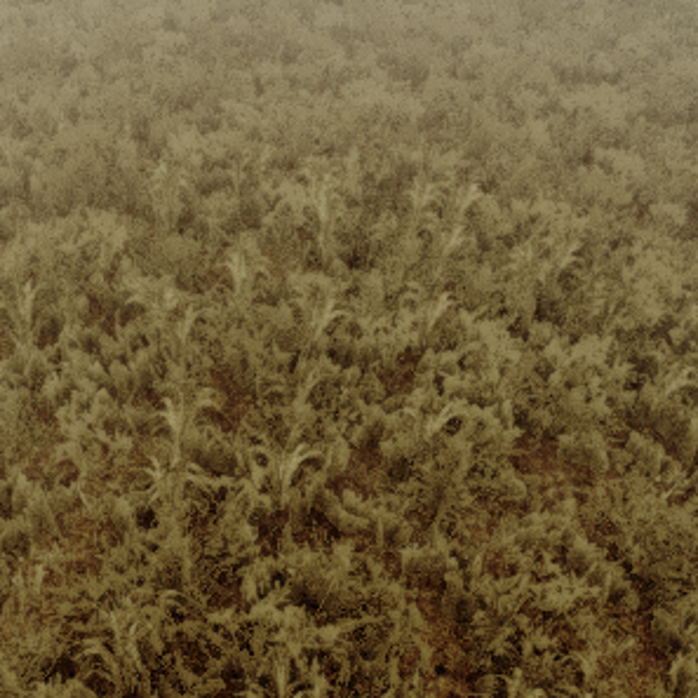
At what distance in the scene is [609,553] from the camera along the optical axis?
531 centimetres

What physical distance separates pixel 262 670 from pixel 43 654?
117 cm

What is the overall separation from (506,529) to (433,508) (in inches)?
18.0

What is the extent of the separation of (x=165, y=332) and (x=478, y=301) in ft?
8.54

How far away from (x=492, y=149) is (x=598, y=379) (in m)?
3.15

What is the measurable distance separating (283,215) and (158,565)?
11.5 ft

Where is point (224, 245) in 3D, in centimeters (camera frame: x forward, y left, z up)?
(670, 114, 96)

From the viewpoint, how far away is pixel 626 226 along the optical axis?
293 inches

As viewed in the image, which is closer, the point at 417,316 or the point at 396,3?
the point at 417,316

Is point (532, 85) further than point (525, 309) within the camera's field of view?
Yes

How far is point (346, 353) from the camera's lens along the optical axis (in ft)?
19.0

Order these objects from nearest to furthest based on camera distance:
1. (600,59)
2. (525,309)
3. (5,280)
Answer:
(5,280) → (525,309) → (600,59)

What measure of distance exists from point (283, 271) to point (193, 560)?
9.69 feet

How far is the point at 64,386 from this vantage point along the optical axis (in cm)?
510

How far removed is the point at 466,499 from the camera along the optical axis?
15.8 ft

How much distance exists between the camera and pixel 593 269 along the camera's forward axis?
6872 millimetres

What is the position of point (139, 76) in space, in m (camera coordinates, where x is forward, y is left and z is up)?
(8.37, 2.50, 3.27)

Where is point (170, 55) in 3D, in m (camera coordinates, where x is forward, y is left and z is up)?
(8.70, 2.22, 3.66)

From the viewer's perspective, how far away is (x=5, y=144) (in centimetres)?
667

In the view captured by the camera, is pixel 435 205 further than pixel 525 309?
Yes

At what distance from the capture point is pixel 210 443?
501 centimetres

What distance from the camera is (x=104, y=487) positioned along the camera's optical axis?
16.2 ft

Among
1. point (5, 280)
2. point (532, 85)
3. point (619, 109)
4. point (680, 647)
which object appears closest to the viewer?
point (680, 647)
